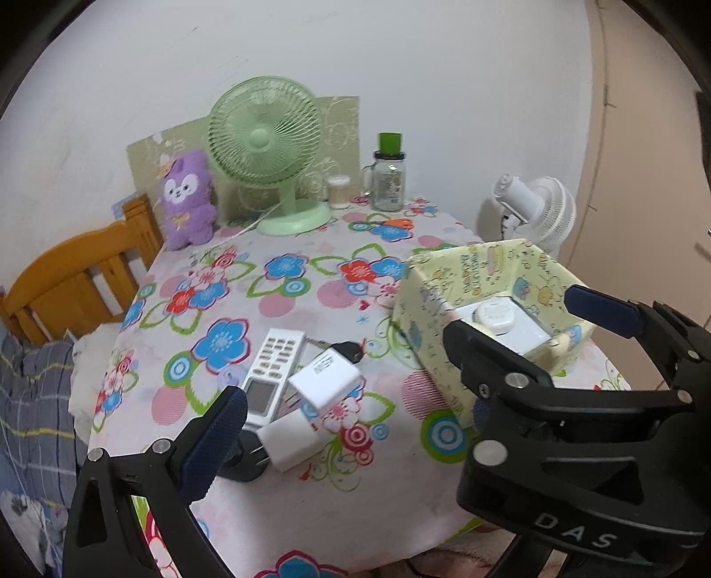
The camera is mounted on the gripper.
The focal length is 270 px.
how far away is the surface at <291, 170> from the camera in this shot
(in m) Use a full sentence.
The distance between the camera and the surface at <291, 170> comes out to 0.435 m.
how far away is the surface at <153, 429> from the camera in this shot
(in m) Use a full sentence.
The distance between the camera and the surface at <153, 429> comes out to 0.219 m.
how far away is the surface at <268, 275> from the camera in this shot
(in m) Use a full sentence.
The distance between the camera and the surface at <268, 275> comes out to 0.426 m.
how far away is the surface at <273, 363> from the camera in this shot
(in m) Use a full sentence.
The distance between the camera and the surface at <273, 363> comes out to 0.272 m.
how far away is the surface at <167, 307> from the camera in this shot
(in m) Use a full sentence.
The distance between the camera and the surface at <167, 307> comes out to 0.374 m.
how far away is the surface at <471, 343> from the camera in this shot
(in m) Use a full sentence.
The distance between the camera and the surface at <471, 343> comes out to 0.094 m.
